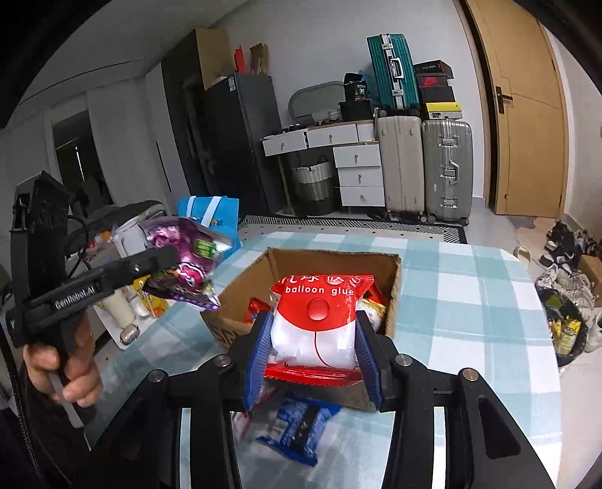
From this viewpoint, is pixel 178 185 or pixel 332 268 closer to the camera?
pixel 332 268

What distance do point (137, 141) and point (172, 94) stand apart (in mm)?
932

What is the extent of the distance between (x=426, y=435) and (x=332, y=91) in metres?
2.355

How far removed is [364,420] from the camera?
214 mm

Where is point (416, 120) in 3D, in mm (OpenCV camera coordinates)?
(726, -956, 1282)

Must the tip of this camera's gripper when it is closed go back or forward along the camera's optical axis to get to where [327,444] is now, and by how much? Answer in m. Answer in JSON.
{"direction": "forward", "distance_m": 0.067}

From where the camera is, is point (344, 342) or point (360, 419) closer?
point (344, 342)

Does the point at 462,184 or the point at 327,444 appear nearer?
the point at 327,444

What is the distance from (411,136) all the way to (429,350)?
61.75 inches

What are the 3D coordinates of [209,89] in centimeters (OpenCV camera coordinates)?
(-110.7, -183.6, 182.8)

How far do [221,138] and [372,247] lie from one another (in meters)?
2.352

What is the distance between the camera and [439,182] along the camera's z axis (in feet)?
4.721

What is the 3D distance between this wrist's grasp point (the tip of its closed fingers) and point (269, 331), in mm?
30

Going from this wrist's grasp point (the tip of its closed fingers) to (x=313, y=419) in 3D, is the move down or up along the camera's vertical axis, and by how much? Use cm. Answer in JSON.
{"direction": "down", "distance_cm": 13.3}

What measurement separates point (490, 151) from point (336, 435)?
91.18 inches

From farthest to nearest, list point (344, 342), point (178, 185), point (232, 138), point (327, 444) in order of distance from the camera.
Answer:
point (178, 185) > point (232, 138) > point (327, 444) > point (344, 342)

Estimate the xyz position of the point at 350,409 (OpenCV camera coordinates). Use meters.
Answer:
(0.046, 0.180, 0.232)

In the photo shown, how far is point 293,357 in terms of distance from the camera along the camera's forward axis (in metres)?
0.103

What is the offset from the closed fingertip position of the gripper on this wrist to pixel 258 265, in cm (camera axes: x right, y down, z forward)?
(-8.3, -2.7, 22.0)

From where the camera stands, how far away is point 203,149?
2.412m

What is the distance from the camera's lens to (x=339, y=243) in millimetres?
589

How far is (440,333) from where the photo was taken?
0.959 feet

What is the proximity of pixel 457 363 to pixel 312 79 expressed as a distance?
2.531 metres

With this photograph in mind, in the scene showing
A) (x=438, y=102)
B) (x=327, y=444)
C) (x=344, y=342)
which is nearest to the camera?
(x=344, y=342)

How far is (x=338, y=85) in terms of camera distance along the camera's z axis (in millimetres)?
1693

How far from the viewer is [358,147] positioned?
64.17 inches

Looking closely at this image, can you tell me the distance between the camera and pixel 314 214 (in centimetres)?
218.5
